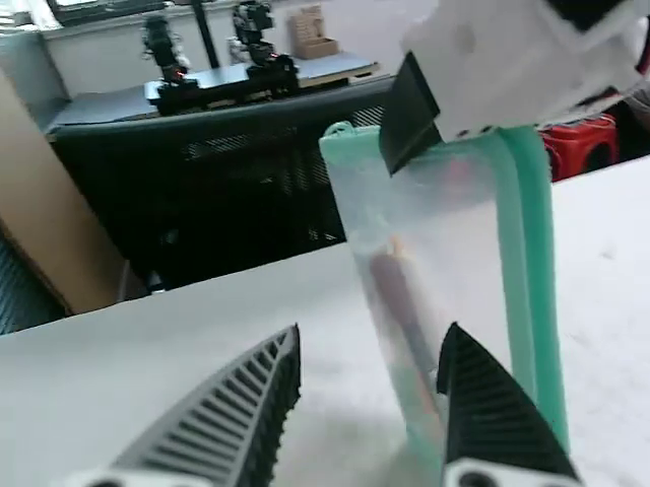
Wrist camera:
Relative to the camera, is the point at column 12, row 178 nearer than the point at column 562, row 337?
No.

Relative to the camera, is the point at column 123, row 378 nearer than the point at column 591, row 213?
Yes.

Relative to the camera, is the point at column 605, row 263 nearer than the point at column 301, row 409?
No.

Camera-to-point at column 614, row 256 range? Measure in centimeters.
44.3cm.

